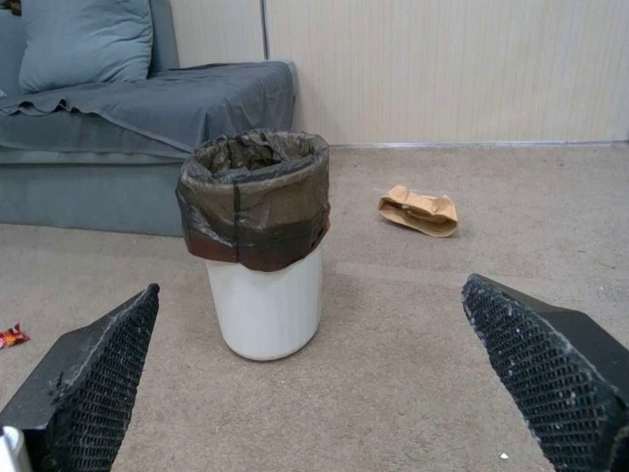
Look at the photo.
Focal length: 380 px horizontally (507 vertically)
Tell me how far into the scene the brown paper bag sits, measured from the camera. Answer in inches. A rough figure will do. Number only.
38
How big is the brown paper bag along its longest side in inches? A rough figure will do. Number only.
8
